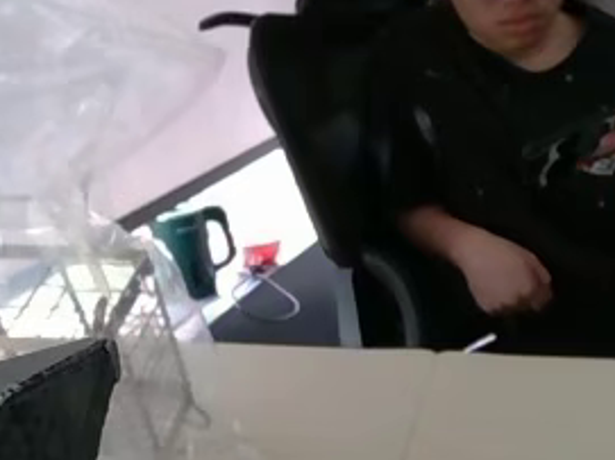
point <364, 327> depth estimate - 108.3 centimeters
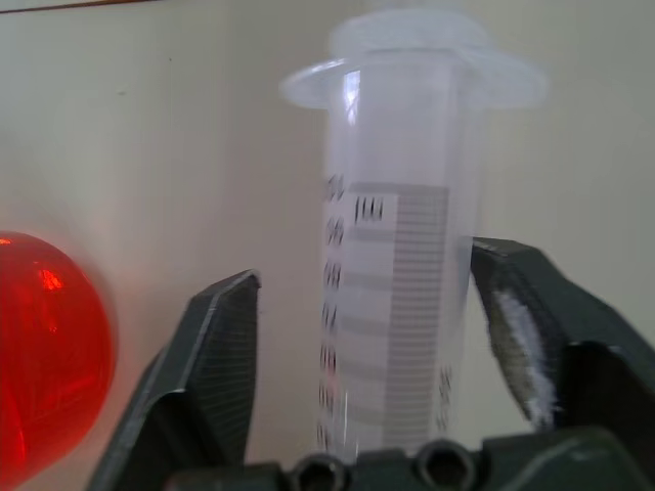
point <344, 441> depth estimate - 8.8 centimeters
